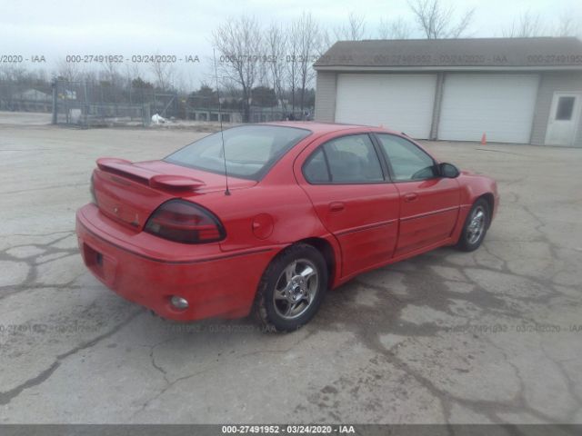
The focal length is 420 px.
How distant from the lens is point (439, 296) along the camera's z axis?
374cm

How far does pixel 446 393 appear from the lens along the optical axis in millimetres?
2482

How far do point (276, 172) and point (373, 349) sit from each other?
1396 millimetres

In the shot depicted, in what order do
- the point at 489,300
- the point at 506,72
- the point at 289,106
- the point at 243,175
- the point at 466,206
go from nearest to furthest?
the point at 243,175 → the point at 489,300 → the point at 466,206 → the point at 506,72 → the point at 289,106

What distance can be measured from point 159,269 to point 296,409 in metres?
1.10

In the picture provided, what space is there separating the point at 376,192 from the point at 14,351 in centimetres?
283

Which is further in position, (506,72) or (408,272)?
(506,72)

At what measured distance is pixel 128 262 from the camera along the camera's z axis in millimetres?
2557

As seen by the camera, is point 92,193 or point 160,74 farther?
point 160,74

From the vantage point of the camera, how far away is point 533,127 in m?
18.6

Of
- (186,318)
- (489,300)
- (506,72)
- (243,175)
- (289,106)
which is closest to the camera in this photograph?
(186,318)

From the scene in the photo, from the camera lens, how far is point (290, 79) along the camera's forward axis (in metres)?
30.6

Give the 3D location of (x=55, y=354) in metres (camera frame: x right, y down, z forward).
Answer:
(-1.53, 0.89, 2.73)

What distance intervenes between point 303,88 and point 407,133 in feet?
40.3

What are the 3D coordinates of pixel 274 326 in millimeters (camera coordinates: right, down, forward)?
(-118, 761, 2938)

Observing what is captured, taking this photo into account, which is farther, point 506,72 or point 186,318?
point 506,72

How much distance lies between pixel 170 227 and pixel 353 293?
1886 mm

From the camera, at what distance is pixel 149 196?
262cm

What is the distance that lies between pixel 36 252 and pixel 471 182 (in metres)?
4.72

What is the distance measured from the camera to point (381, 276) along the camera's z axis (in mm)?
4137

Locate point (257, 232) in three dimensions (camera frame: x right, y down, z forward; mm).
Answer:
(-210, 89, 2658)

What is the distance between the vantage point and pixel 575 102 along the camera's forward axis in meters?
18.1

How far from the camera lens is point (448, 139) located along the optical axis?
19984mm
